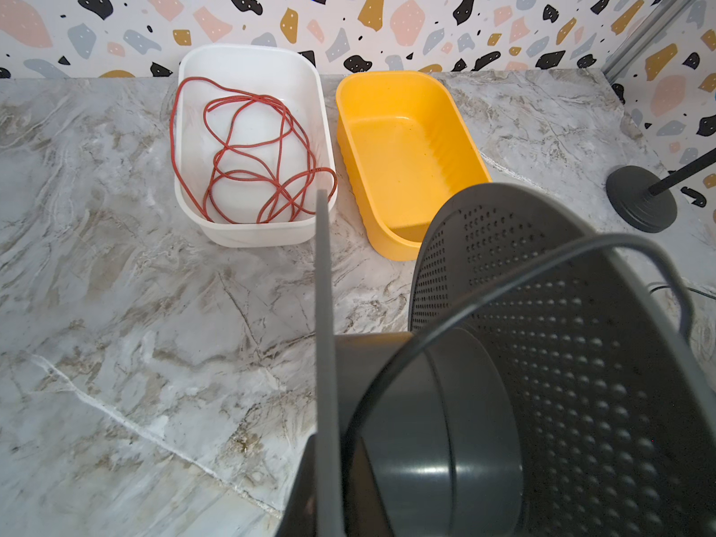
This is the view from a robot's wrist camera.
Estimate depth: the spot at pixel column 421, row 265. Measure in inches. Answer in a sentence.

In this image, the depth of the spot at pixel column 421, row 265 is roughly 7.4 inches.

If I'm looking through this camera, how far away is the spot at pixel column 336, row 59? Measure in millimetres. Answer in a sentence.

The z-distance from the camera to the spot at pixel column 336, row 59 is 495 millimetres.

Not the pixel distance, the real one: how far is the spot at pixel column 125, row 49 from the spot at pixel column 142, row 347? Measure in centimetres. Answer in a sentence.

The distance from the spot at pixel column 125, row 49 to the spot at pixel column 142, row 347 is 36.7 centimetres.

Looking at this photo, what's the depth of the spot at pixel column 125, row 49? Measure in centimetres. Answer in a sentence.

The estimated depth of the spot at pixel column 125, row 49 from the camera is 39.0 centimetres.

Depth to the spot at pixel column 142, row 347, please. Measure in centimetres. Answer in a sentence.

The z-distance from the camera to the spot at pixel column 142, row 347 is 28.5 centimetres.

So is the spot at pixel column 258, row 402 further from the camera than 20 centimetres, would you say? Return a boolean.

True

